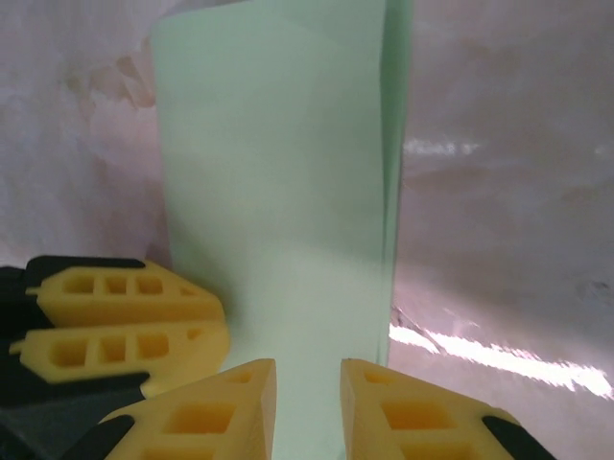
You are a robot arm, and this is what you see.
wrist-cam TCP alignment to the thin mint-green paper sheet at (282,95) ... 0.3 inches left / 2.4 inches up
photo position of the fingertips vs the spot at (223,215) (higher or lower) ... lower
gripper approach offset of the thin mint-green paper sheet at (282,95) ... 2.4 inches
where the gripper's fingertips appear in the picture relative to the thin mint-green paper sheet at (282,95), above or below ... below
